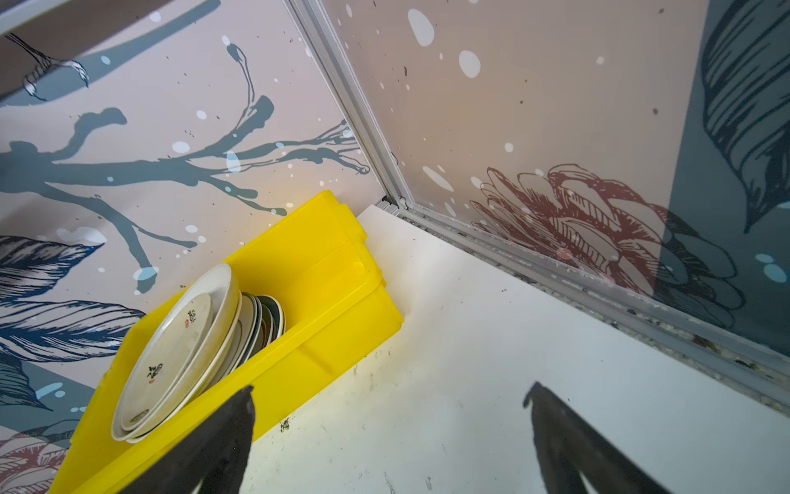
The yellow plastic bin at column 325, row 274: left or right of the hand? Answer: left
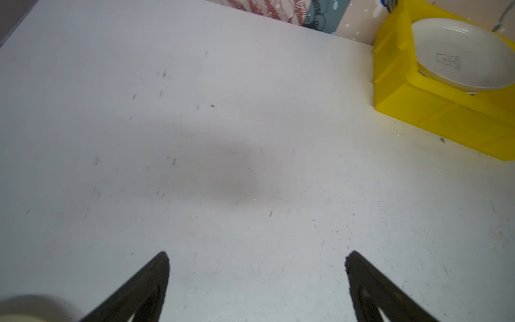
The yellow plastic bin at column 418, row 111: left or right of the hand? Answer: right
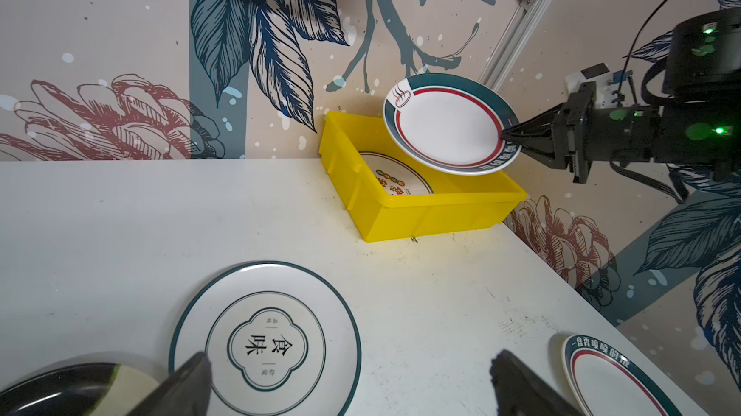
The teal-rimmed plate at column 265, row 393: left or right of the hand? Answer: left
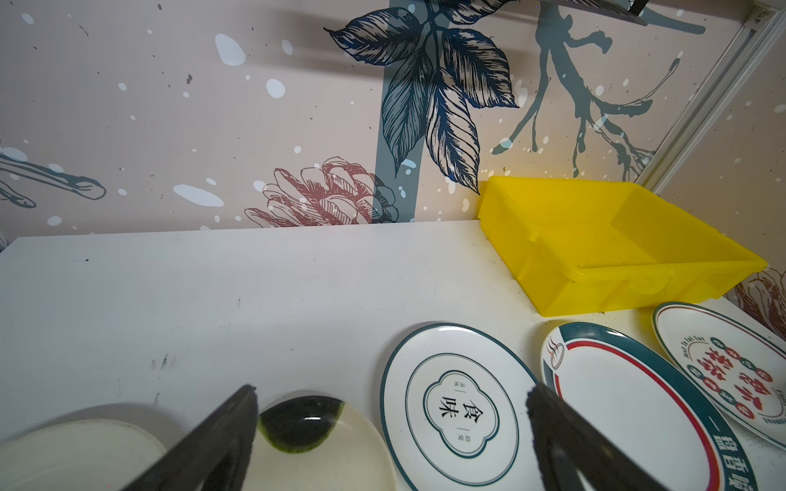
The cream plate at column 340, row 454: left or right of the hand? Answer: left
